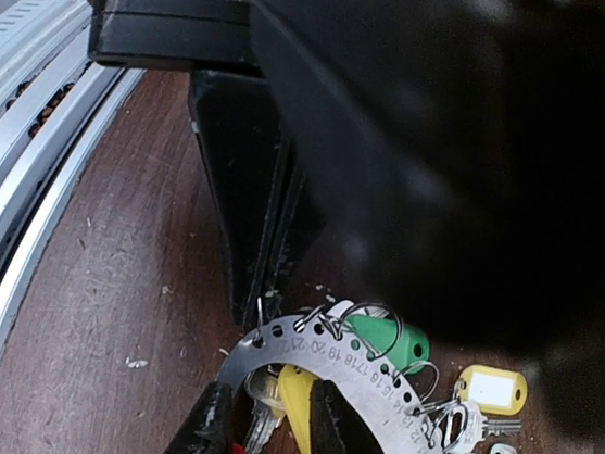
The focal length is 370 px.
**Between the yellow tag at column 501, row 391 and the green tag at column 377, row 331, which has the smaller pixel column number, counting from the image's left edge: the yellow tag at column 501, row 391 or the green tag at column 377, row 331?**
the green tag

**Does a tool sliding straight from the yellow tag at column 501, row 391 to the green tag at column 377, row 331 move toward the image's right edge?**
no

